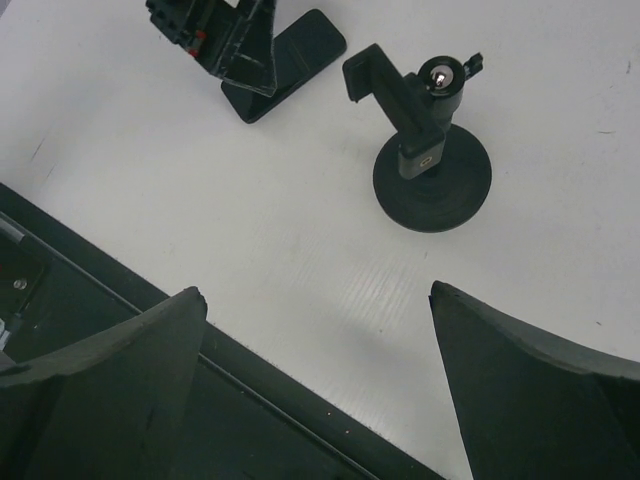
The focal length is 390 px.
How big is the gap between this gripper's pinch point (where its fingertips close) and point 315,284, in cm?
24.2

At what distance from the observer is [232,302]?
40.8 centimetres

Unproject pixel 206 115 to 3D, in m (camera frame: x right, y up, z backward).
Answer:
(-0.136, 0.153, -0.459)

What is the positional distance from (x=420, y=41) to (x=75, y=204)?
0.45 m

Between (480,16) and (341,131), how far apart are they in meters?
0.19

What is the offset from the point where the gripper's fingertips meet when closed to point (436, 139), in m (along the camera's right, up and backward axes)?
(0.061, 0.072, -0.051)

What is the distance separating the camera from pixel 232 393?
387mm

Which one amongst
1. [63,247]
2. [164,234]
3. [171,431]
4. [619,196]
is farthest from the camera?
[63,247]

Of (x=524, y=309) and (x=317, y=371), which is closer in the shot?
(x=524, y=309)

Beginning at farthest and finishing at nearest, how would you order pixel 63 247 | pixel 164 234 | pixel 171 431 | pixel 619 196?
pixel 63 247 > pixel 164 234 > pixel 619 196 > pixel 171 431

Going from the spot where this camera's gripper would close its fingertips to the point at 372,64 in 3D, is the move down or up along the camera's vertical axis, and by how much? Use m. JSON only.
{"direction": "up", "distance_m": 0.119}

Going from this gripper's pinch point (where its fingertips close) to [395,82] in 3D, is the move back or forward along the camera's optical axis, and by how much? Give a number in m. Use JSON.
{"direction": "forward", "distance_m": 0.060}

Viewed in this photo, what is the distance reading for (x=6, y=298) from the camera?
46.5 cm

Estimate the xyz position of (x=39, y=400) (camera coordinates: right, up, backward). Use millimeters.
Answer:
(-45, -25, -62)

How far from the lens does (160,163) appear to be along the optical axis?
1.516 feet

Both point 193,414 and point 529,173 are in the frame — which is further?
point 193,414

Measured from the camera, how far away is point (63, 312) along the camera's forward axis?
0.45m

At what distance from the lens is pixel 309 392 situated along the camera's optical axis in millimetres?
374

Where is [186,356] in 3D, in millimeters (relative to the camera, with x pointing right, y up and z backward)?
(-45, -37, -129)

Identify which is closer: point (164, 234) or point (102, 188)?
point (164, 234)

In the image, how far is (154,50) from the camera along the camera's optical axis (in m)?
0.50

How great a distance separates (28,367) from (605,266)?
15.64 inches

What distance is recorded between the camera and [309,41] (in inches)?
17.15

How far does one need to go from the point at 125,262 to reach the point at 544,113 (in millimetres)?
470

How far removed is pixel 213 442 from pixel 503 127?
41.8cm

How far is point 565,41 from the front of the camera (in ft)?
1.24

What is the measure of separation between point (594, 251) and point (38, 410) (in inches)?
15.59
